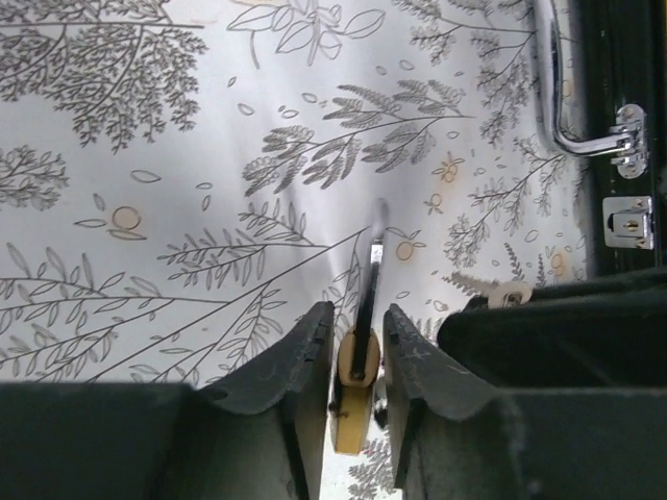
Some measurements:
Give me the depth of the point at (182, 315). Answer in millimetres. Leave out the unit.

152

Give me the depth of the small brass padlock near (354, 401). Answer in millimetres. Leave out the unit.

148

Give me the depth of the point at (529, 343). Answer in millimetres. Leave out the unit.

122

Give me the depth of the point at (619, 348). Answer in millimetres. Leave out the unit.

108

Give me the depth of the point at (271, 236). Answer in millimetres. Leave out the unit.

164

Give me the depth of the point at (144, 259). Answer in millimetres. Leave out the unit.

145

